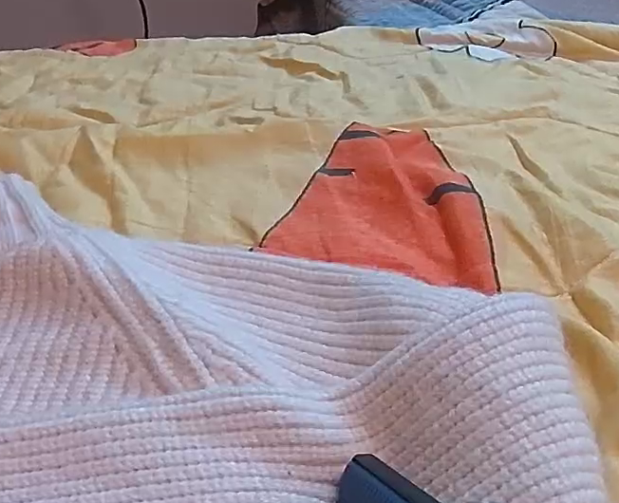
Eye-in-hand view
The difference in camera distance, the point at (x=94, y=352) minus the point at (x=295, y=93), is -20.4 cm.
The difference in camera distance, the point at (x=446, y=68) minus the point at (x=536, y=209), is 16.8 cm.
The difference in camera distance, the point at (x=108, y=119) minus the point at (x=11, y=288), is 14.7 cm.
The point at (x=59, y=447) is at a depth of 15.2 cm.
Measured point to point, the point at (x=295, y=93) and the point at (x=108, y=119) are 10.3 cm apart.
